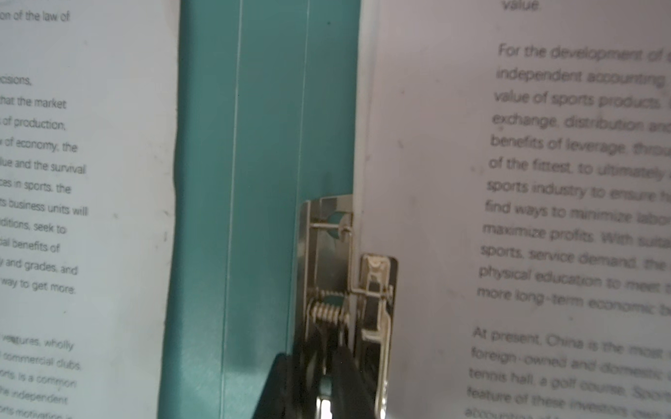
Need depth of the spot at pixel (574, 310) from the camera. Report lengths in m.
Around 0.101 m
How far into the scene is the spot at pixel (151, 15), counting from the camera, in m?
Around 0.092 m
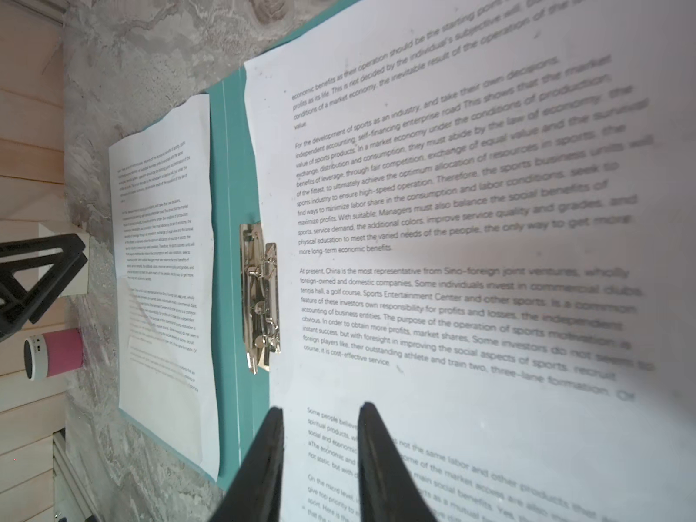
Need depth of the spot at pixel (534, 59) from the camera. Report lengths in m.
Around 0.120 m
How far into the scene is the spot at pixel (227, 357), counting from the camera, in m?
Around 0.223 m
